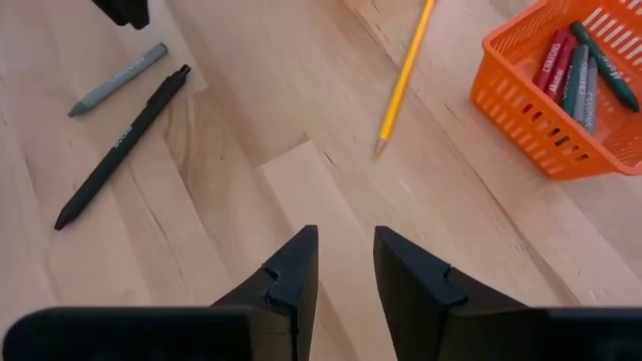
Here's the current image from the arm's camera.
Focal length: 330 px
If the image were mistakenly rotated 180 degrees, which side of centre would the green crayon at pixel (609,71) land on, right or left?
left

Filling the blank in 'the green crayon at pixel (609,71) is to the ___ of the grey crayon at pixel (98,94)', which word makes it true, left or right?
right

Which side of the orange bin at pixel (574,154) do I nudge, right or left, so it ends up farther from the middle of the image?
left

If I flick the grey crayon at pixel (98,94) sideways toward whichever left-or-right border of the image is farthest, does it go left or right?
right

